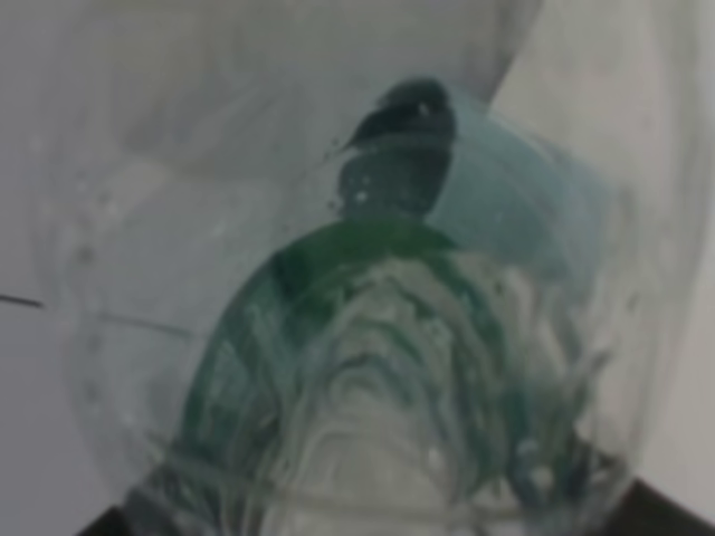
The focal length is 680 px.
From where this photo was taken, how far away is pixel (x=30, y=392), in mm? 432 mm.
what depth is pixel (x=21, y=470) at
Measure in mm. 465 mm.
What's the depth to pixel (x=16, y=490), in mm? 473 mm.
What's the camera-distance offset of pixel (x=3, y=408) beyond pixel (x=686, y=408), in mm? 179 mm.
